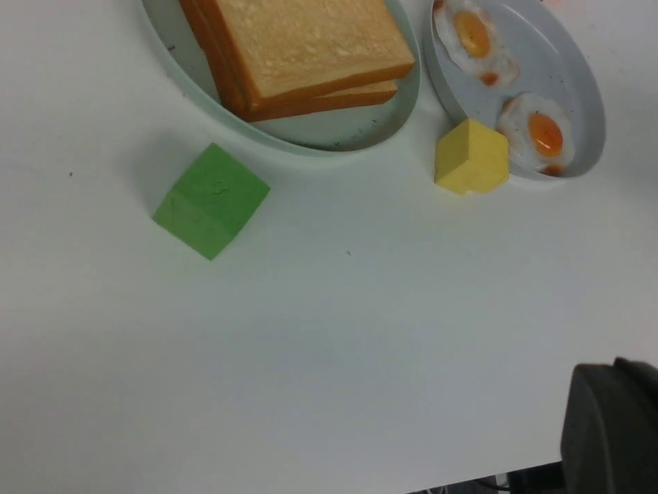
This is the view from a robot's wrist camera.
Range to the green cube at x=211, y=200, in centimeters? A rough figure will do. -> That's 29 cm.
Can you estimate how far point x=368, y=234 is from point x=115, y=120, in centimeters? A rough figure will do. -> Around 15 cm, point to point.
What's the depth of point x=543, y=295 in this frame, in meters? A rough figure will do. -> It's about 0.44 m away.
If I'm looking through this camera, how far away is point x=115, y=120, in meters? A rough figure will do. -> Point x=115, y=120 sits about 0.32 m away.
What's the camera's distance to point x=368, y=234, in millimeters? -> The camera is 373 mm from point x=368, y=234.
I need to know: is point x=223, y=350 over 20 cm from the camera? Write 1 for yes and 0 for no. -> 1
